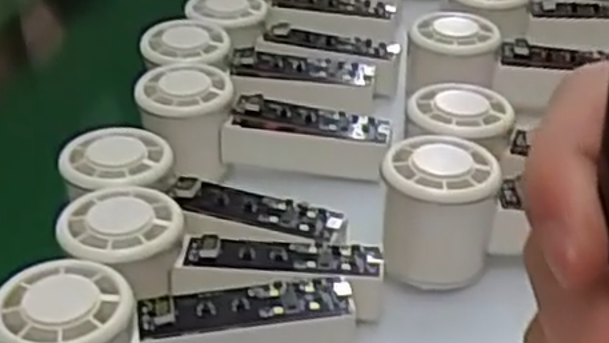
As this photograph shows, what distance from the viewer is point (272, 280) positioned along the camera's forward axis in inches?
16.25

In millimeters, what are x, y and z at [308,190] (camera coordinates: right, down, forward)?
(2, 11, 559)

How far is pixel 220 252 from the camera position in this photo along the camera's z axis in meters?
0.433

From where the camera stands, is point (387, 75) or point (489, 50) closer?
point (489, 50)

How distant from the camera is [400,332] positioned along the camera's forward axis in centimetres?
42.4

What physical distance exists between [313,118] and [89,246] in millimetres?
176

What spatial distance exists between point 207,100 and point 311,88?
9.0 cm

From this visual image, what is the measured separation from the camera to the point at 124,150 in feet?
1.572

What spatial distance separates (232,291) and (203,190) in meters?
0.082

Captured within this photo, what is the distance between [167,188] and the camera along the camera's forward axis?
1.574 feet

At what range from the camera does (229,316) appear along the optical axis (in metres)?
0.397

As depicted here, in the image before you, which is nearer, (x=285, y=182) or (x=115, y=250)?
(x=115, y=250)

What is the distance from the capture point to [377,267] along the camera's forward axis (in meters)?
0.425

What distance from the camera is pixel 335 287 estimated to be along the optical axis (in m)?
0.408

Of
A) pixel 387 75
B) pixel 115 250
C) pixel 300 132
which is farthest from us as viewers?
pixel 387 75

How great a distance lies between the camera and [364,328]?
42.9 cm

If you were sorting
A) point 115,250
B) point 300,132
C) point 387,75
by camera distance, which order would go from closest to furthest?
1. point 115,250
2. point 300,132
3. point 387,75

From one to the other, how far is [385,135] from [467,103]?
0.207 feet

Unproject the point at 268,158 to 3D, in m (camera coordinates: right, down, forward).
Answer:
(-0.021, -0.008, 0.551)

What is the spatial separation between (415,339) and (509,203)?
0.267 ft

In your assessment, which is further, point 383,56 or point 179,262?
point 383,56

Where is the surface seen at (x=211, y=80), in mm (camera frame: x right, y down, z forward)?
(-55, -54, 549)
